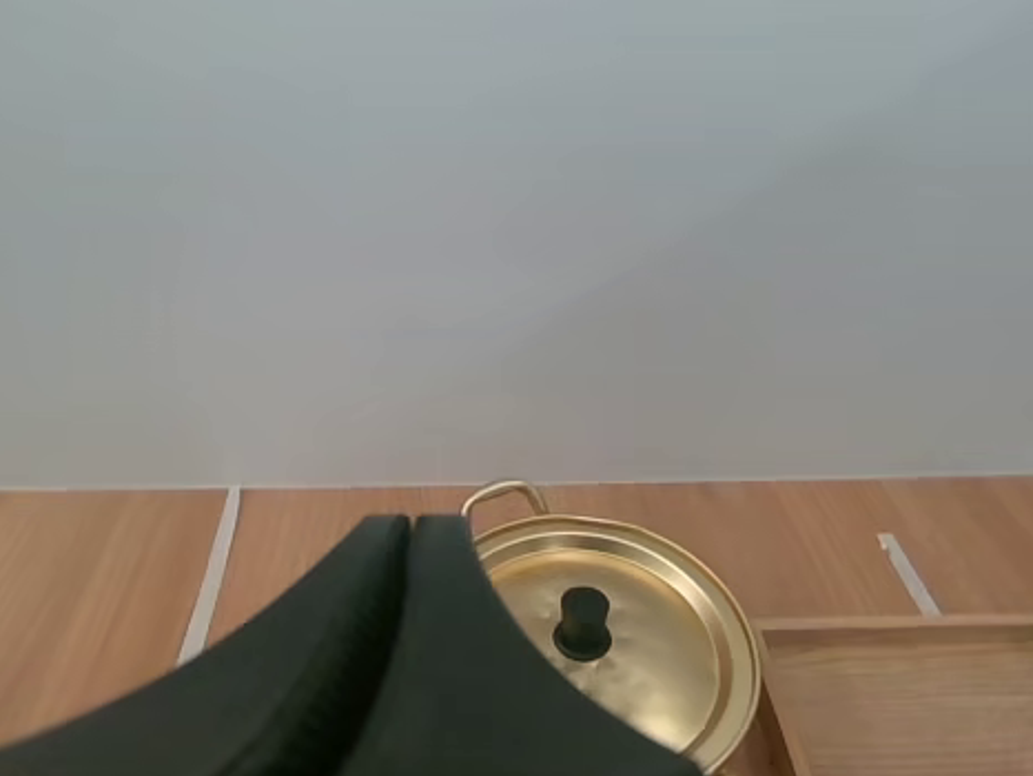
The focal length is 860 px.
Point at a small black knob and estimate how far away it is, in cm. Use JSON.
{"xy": [584, 637], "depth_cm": 37.9}
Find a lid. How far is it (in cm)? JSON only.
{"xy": [628, 615], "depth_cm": 39.6}
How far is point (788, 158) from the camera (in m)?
0.54
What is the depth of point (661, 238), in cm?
56.3
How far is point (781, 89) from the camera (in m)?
0.52
